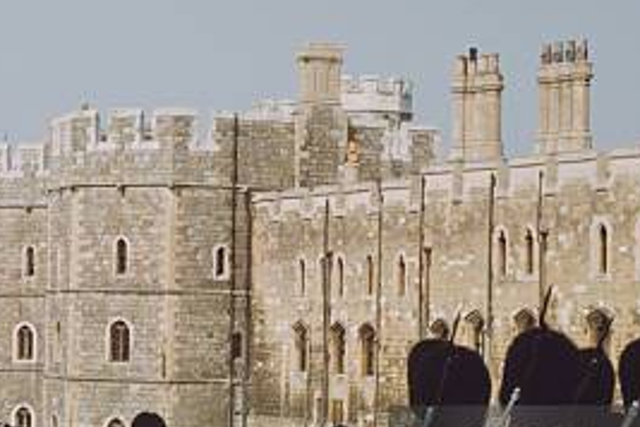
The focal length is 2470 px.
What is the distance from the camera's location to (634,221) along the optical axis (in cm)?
5094

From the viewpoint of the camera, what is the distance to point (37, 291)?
70.7 metres

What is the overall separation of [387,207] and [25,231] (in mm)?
15692

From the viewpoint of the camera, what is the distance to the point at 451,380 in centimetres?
1447

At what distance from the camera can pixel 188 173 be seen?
211 feet

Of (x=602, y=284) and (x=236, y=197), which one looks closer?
(x=602, y=284)

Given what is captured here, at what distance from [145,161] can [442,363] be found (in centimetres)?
5019

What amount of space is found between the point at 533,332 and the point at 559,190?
39.1 meters

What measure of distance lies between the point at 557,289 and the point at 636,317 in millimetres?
2892

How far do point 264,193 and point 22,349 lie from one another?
10728mm

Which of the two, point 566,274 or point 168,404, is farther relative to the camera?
point 168,404

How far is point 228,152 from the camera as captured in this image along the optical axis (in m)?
64.8

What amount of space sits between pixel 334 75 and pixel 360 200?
6553 millimetres

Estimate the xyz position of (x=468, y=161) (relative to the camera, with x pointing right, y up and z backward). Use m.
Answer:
(3.41, 1.18, -56.89)

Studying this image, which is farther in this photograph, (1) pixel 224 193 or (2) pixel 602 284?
(1) pixel 224 193

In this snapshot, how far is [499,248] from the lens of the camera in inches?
2163

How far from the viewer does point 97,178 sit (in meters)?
65.3

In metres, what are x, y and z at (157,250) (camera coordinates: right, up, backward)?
(-4.26, -0.97, -64.49)

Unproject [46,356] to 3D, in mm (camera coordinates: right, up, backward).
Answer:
(-7619, -3972, -68535)

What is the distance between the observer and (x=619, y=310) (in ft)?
168

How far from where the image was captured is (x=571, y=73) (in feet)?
180
